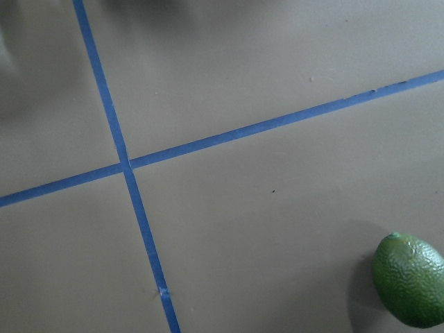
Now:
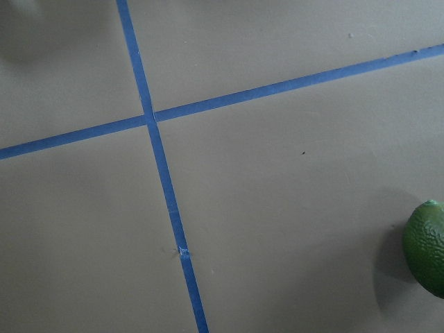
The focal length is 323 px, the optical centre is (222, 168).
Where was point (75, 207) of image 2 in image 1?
[58, 254]
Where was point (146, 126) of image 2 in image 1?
[122, 173]
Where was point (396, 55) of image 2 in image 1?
[355, 95]
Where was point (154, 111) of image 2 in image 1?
[129, 159]
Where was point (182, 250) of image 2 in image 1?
[162, 290]
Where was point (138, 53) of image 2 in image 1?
[112, 105]
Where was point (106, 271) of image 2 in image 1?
[89, 315]
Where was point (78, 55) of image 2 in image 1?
[55, 110]
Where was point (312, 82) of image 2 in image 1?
[278, 125]
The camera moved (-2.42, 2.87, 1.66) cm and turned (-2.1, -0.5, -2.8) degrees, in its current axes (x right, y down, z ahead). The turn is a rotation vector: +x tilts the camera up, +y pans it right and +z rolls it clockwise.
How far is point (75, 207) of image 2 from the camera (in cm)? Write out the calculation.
Match in image 1: (58, 254)
Lens distortion: small
Corrected for the turn = (58, 254) rotated by (2.1, 0.5, 2.8) degrees = (59, 233)
Parallax in y = 233 − 207 = 26 px
Pixels from centre = 233 − 168 = 65 px
Depth = (focal length × move down − pixels from centre × move ahead) ÷ parallax = (323 × 2.87 − 65 × 1.66) ÷ 26 = (927.01 − 107.9) ÷ 26 = 819.11 ÷ 26 = 31.5 cm
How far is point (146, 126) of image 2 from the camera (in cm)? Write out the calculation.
Match in image 1: (122, 173)
Lens distortion: small
Corrected for the turn = (122, 173) rotated by (2.1, 0.5, 2.8) degrees = (125, 156)
Parallax in y = 156 − 126 = 30 px
Pixels from centre = 156 − 168 = -12 px
Depth = (focal length × move down − pixels from centre × move ahead) ÷ parallax = (323 × 2.87 − (-12) × 1.66) ÷ 30 = (927.01 − (-19.92)) ÷ 30 = 946.93 ÷ 30 = 31.6 cm
